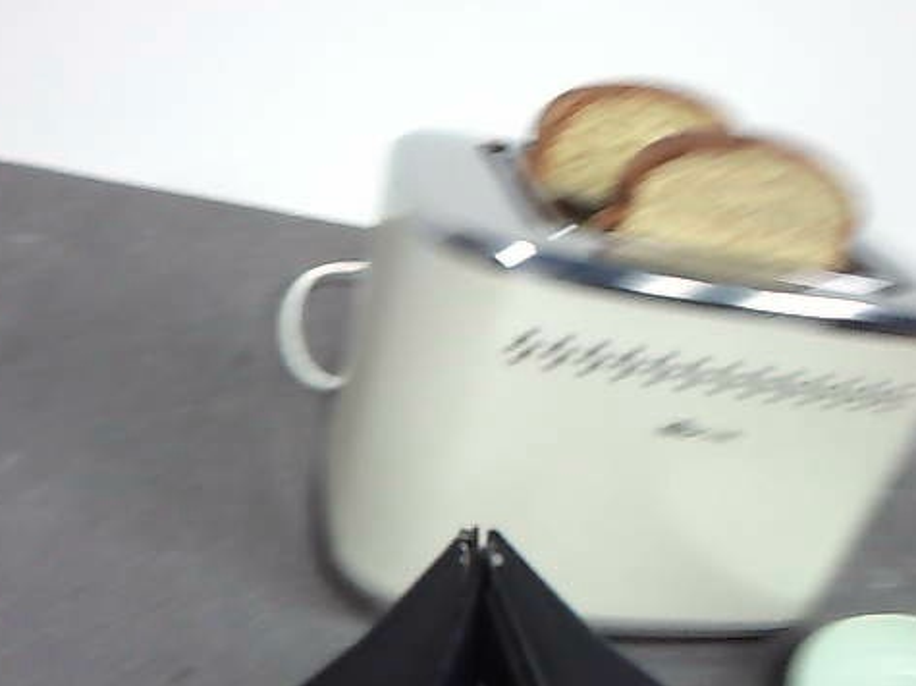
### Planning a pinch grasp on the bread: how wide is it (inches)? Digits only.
1.8

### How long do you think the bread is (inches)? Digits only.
3.7

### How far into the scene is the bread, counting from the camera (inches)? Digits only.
13.1

